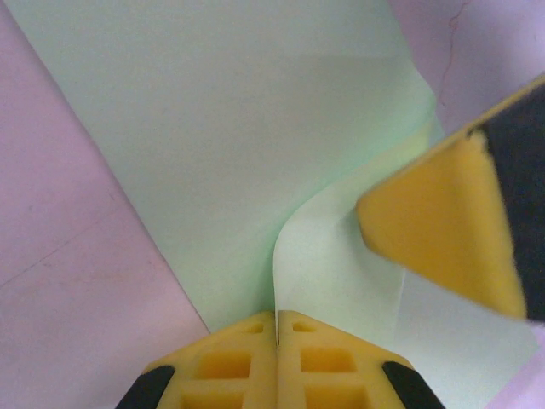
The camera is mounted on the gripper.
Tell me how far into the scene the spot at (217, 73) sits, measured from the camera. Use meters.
0.089 m.
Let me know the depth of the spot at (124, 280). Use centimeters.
8.1 cm.
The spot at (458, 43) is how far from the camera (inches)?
4.6 in.
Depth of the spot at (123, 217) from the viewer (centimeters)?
8.1 cm.
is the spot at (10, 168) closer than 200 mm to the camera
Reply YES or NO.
YES.
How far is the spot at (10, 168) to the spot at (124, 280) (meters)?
0.035 m.
